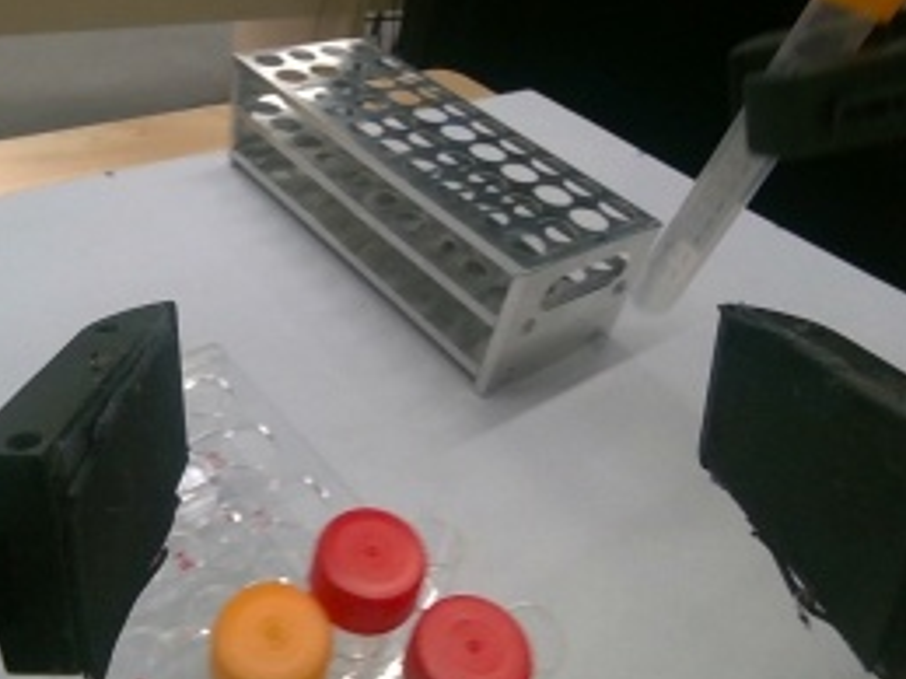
The actual length of the metal rack is close to 26 centimeters.
The distance of the metal rack at (449, 218) from the held tube at (715, 204) is about 15 centimeters.
The held tube lies at roughly 21 centimeters from the camera.
